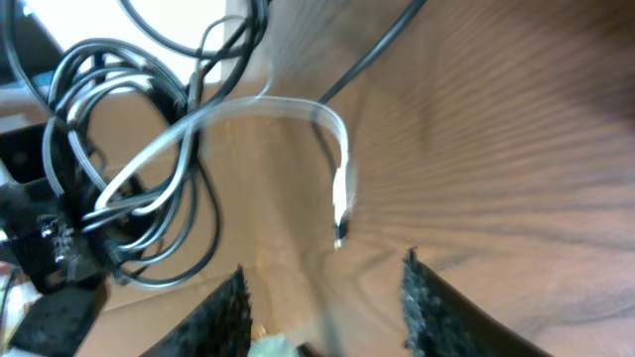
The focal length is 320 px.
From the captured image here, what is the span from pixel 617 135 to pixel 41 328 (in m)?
0.43

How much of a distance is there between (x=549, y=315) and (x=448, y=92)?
0.372ft

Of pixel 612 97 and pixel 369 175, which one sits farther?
pixel 369 175

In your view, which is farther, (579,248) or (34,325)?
(34,325)

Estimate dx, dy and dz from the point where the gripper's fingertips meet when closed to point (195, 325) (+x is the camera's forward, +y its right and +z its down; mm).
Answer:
(-30, -24, -5)

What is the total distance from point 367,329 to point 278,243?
0.37 m

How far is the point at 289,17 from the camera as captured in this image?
1.152 feet

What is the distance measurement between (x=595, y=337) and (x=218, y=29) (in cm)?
84.5

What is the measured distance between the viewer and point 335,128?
0.992 feet

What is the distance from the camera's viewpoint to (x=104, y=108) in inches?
36.73

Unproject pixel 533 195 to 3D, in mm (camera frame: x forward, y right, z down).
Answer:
(136, 93, 8)

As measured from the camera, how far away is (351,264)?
33.5 centimetres

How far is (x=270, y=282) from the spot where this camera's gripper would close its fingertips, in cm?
85.9

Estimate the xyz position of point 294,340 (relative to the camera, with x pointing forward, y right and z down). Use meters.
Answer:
(0.742, -0.047, 0.380)

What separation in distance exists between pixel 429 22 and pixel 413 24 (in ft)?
0.04

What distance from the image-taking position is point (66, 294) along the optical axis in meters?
0.31

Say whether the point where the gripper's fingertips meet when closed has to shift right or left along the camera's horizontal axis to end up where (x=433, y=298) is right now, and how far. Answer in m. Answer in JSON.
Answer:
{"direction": "right", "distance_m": 0.024}

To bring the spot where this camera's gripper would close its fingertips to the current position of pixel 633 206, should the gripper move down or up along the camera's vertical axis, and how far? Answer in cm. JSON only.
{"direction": "up", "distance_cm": 2.5}

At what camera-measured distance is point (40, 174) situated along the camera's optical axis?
25.0 cm

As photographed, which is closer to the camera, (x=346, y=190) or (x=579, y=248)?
(x=579, y=248)

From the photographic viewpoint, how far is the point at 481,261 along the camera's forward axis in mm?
170

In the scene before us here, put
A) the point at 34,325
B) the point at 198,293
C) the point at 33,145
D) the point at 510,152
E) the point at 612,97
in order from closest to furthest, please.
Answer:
the point at 612,97 < the point at 510,152 < the point at 33,145 < the point at 34,325 < the point at 198,293

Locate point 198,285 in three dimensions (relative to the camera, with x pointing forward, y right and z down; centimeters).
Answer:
(93.4, -33.6, 31.5)

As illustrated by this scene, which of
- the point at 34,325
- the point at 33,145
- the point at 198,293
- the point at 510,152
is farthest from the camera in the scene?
the point at 198,293

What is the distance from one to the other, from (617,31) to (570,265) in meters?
0.09

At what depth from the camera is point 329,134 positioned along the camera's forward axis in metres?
0.32

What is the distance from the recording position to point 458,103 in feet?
0.53
